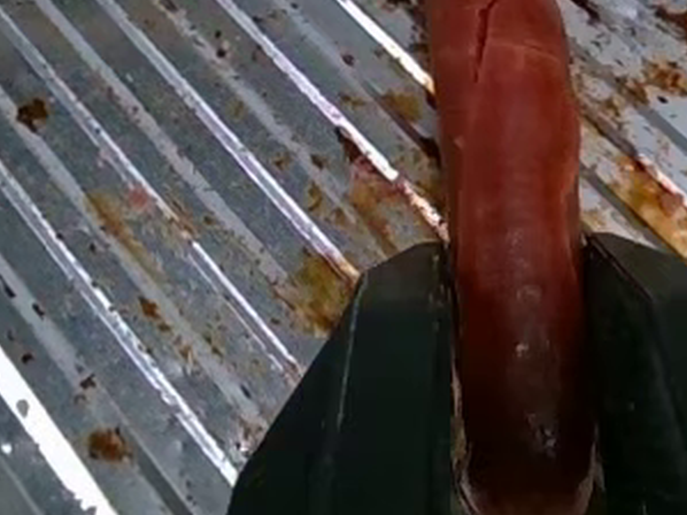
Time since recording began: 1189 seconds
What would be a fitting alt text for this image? Close-up from a gripper's camera of a sausage held over a stained, ridged metal surface.
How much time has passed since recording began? 1189 seconds
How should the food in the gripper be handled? Hold it gently but firmly so that it doesn't get crushed, split further or slip out.
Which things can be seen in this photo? A reddish-brown sausage, dark gripper jaws and a ridged metal surface with brown stains.
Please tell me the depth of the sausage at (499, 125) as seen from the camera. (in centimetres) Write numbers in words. Ten centimetres
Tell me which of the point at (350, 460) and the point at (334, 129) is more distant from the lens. The point at (334, 129)
